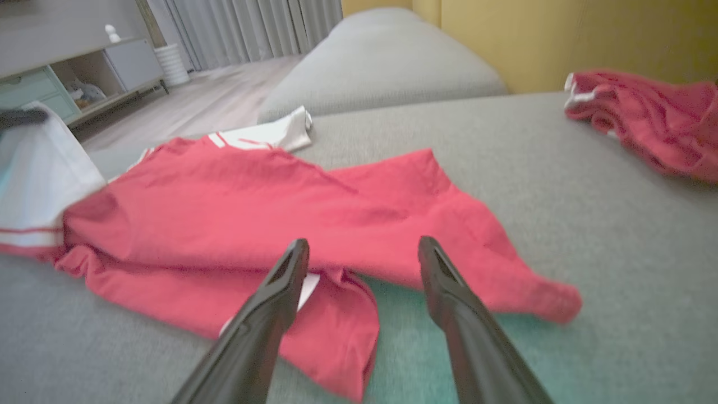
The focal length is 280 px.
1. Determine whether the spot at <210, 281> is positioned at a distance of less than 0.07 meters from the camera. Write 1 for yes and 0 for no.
0
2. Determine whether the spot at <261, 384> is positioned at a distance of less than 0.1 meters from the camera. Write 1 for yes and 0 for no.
1
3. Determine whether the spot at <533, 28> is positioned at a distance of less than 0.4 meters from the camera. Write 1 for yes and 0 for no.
0
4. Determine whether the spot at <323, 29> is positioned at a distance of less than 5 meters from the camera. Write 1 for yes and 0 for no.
1
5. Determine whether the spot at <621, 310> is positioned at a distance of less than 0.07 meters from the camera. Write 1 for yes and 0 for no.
0
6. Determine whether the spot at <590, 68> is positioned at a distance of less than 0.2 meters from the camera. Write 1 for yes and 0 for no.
0
